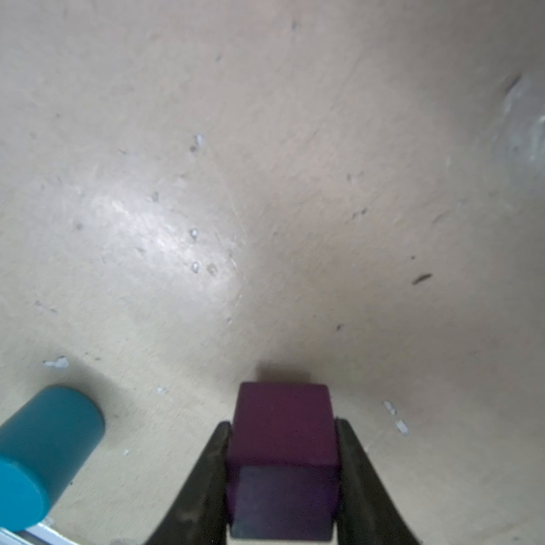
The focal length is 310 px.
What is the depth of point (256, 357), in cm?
11.0
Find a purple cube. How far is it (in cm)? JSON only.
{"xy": [282, 495], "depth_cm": 8.0}
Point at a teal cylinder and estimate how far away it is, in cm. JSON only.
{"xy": [26, 458], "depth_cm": 9.5}
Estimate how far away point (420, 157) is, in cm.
8.8
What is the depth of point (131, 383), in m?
0.117
